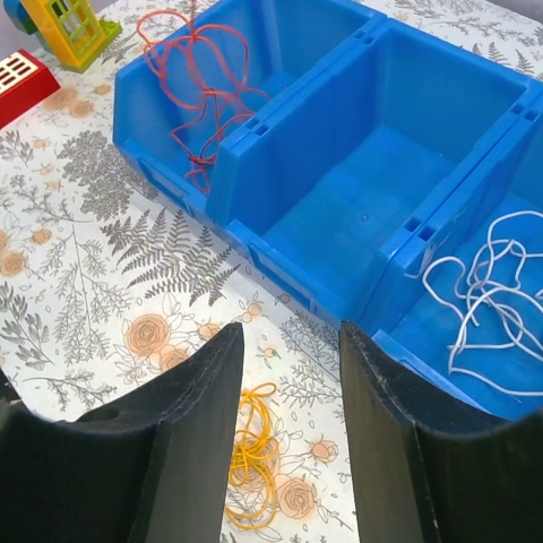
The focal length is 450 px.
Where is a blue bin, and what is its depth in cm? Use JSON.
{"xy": [322, 191], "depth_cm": 45.0}
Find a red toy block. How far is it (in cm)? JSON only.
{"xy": [18, 82], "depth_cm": 53.4}
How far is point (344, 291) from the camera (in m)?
0.397
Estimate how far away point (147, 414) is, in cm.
7.3
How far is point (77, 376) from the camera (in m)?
0.387
